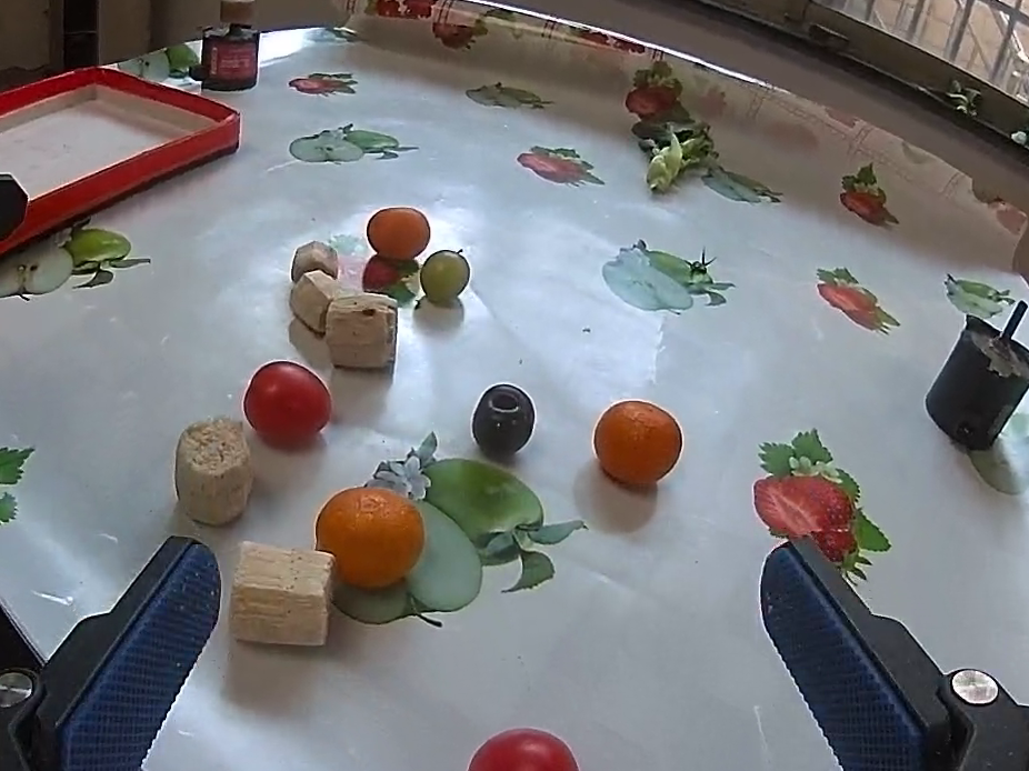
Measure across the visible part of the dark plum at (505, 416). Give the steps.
Actual size ~ 3.0 cm
Endpoints: (487, 454), (520, 388)
Apparent size = sqrt((520 - 487)**2 + (454 - 388)**2) = 74 px
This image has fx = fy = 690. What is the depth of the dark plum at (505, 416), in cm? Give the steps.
Depth = focal length * actual size / apparent size = 690 * 3.0 / 74 = 28.0 cm
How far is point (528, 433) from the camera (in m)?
0.273
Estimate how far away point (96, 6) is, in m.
1.647
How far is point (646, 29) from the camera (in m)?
1.376
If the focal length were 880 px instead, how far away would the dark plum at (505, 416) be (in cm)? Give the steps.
Depth = focal length * actual size / apparent size = 880 * 3.0 / 74 = 35.7 cm
